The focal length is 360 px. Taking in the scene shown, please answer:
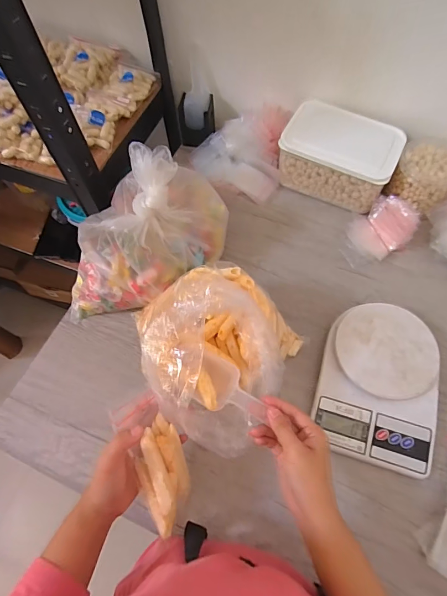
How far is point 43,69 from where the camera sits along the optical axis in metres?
0.422

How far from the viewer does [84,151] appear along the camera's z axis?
0.534 metres

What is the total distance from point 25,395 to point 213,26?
0.673 metres

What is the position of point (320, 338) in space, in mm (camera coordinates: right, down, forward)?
(143, 59, 529)

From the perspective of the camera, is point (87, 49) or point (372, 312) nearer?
point (372, 312)

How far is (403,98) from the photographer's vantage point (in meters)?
0.577

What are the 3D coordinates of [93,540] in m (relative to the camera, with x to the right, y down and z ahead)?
(-0.123, 0.230, 0.341)

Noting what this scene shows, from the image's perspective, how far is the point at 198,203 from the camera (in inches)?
22.20

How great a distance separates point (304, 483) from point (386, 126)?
1.800 ft

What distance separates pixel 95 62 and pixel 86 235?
1.253 feet

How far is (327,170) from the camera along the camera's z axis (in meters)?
0.598

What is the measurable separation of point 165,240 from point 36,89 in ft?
0.768

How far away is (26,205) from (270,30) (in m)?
0.797

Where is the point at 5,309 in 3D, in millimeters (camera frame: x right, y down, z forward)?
(-875, 48, 1445)

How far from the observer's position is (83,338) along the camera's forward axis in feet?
1.804

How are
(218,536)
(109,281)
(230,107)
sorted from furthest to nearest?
(230,107)
(109,281)
(218,536)

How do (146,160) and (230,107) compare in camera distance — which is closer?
(146,160)

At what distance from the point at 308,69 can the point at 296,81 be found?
0.028 metres

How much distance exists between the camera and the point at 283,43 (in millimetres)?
619

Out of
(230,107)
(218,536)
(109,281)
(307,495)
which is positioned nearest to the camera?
(307,495)

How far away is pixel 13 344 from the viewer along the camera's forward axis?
138.0 centimetres

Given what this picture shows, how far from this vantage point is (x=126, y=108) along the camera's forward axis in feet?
2.050

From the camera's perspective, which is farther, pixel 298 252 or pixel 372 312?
pixel 298 252
